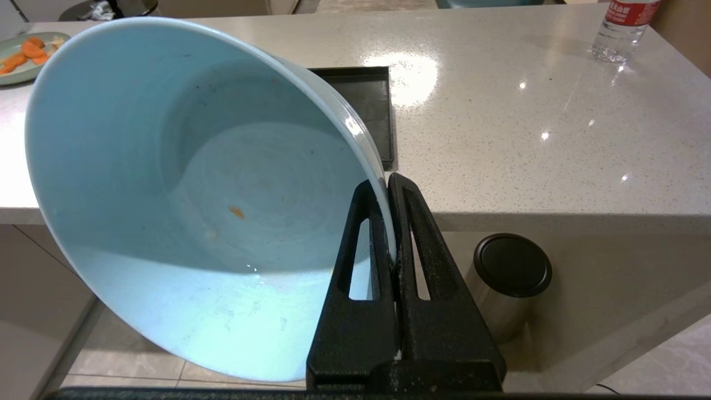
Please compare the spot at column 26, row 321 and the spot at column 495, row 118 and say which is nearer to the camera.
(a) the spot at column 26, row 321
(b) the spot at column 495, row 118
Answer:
(b)
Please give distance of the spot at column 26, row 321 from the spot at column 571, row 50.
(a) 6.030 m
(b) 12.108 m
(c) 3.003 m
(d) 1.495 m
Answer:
(d)
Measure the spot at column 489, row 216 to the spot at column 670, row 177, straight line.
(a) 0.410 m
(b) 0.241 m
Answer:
(b)
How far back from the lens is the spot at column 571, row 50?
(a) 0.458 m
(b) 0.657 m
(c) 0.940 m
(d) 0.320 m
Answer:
(b)
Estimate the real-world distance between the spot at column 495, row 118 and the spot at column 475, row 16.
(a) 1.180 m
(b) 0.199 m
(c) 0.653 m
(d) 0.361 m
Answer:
(d)
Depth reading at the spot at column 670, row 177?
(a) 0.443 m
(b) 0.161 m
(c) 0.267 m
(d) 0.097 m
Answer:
(a)
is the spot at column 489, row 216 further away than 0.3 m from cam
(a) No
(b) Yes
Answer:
(b)
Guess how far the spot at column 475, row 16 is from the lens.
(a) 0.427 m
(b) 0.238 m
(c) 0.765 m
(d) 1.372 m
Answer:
(c)
